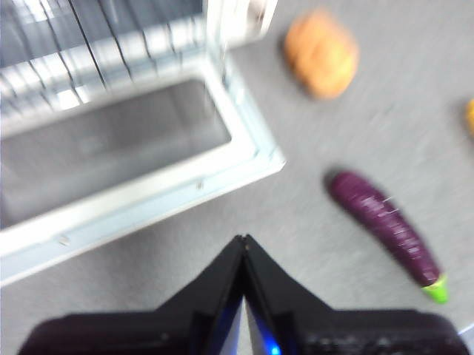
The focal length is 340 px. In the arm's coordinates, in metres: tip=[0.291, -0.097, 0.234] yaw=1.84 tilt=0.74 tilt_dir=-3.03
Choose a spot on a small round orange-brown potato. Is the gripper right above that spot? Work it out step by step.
Small round orange-brown potato: pixel (321, 51)
Going straight down, the gripper lands at: (214, 290)
Gap right in the image ~ 0.108 m
Gap up in the image ~ 0.242 m
Image right, in the arm's axes = (cos(yaw), sin(yaw)) = (cos(1.84), sin(1.84)) = (-0.266, 0.964)
Image up, in the arm's axes = (-sin(yaw), cos(yaw)) = (-0.964, -0.266)
Move = gap right * image right + gap up * image up = 0.108 * (-0.266, 0.964) + 0.242 * (-0.964, -0.266) = (-0.262, 0.040) m
New position = tip + move = (0.291, -0.097) + (-0.262, 0.040) = (0.029, -0.057) m
Distance to move = sqrt((-0.262)**2 + 0.040**2) = 0.265 m
Lined up (within 0.02 m)? 0.265 >= 0.02, so no
